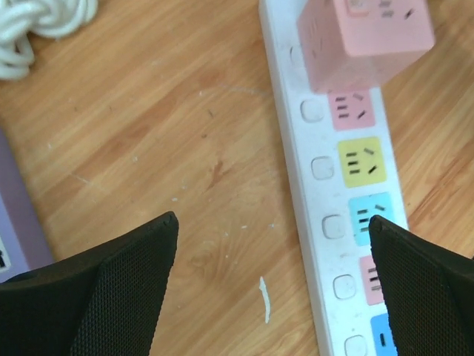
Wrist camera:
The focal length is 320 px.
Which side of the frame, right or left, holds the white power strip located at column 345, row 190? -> Right
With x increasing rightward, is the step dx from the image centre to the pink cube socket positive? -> Yes
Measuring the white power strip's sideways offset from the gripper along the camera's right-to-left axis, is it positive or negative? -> Negative
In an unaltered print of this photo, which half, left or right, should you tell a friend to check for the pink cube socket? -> Right
